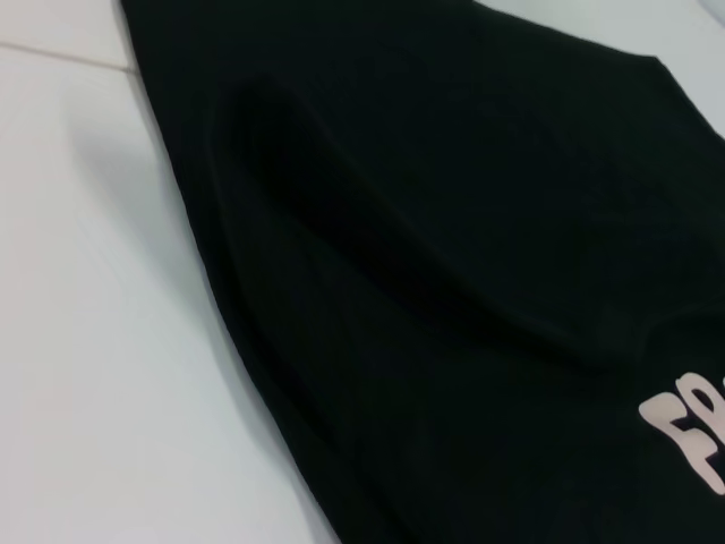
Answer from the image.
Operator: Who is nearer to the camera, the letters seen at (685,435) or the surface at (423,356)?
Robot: The surface at (423,356).
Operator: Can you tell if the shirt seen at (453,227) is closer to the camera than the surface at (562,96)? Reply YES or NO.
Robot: YES.
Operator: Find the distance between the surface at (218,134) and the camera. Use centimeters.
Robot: Approx. 28.3 cm.
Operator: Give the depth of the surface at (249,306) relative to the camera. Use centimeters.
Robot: Approx. 23.3 cm.
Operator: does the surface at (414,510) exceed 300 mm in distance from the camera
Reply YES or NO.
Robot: NO.
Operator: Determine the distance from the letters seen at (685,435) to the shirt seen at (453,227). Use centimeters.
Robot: Approx. 13.5 cm.
